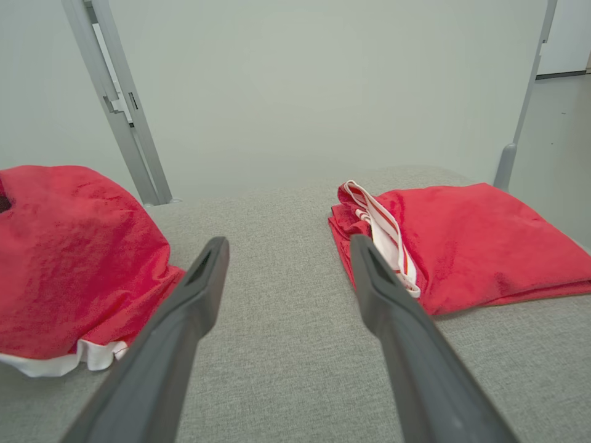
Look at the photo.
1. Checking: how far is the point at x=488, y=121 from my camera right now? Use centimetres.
83.9
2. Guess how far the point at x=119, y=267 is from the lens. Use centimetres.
23.7
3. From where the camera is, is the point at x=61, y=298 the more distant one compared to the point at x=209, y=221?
No
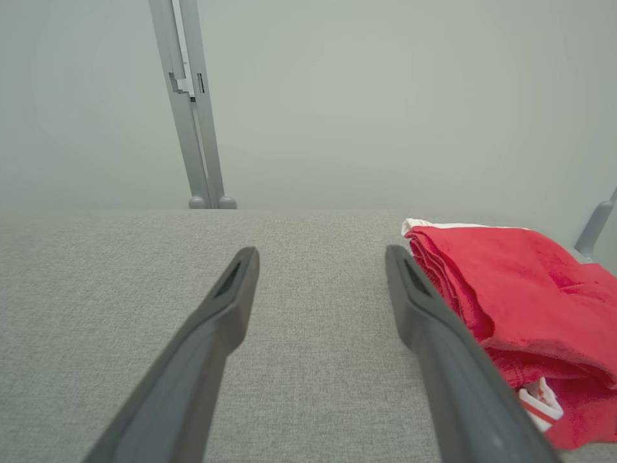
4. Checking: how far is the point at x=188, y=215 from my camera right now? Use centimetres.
42.5
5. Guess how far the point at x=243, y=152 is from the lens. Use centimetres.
69.7
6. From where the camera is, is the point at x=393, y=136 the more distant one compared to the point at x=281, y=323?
Yes
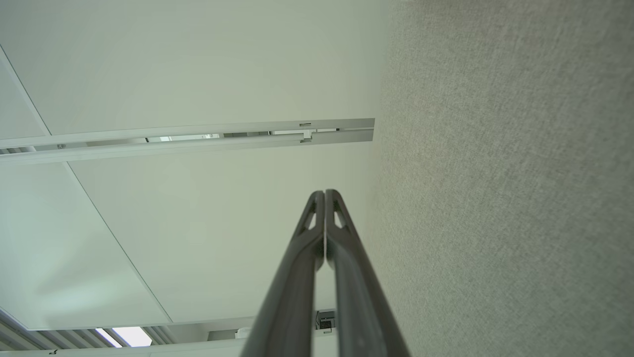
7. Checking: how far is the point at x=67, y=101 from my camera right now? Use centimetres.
68.9
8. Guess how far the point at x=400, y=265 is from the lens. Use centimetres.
32.7
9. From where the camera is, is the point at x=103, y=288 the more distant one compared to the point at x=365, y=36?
Yes
